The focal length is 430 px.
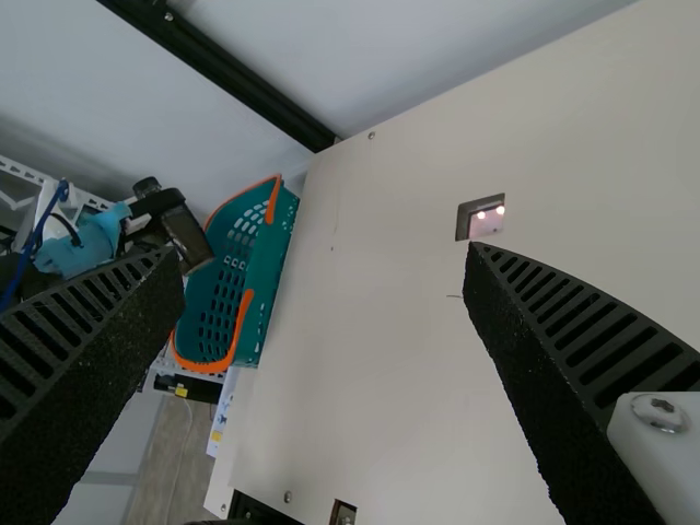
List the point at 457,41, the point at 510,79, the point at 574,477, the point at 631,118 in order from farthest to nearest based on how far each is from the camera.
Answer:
the point at 457,41, the point at 510,79, the point at 631,118, the point at 574,477

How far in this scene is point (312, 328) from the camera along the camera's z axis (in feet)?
2.143

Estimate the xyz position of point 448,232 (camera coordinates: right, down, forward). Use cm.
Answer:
(12.1, -3.6, 52.8)

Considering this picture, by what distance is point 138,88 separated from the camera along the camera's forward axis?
0.833m

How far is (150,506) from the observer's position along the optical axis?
2.419m

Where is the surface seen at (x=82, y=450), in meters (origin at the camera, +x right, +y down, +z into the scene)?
(-0.048, 0.033, 0.075)

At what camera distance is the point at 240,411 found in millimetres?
753

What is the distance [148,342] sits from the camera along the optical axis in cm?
10.1

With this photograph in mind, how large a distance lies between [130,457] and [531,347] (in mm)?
3099

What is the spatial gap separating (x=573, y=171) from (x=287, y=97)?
51.7cm

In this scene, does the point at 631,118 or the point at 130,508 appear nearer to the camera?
the point at 631,118

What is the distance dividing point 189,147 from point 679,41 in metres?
0.916

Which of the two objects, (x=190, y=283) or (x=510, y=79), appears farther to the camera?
(x=190, y=283)

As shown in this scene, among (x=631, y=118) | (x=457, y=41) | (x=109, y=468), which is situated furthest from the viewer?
(x=109, y=468)

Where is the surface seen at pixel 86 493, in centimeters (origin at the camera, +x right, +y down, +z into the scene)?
(-150.3, 132.1, 242.0)

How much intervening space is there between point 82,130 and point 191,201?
0.348m

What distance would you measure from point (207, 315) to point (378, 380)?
20.60 inches

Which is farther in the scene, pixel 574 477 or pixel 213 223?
pixel 213 223

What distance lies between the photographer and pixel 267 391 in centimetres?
67.4

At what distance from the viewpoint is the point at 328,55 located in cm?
66.8

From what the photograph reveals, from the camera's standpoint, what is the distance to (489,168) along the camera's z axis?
51.7cm

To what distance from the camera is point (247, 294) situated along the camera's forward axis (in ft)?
2.332

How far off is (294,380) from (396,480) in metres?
0.233
